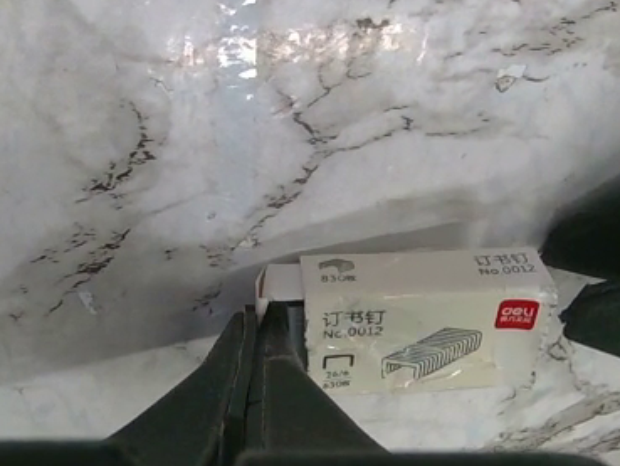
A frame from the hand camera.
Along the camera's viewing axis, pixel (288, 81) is 5.0 inches out.
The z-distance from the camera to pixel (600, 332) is 6.1 inches.
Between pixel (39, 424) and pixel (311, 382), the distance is 3.2 inches.
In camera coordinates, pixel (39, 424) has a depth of 5.8 inches.
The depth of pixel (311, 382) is 3.9 inches.
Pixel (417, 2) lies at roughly 5.0 inches from the camera.
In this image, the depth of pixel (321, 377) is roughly 5.8 inches.
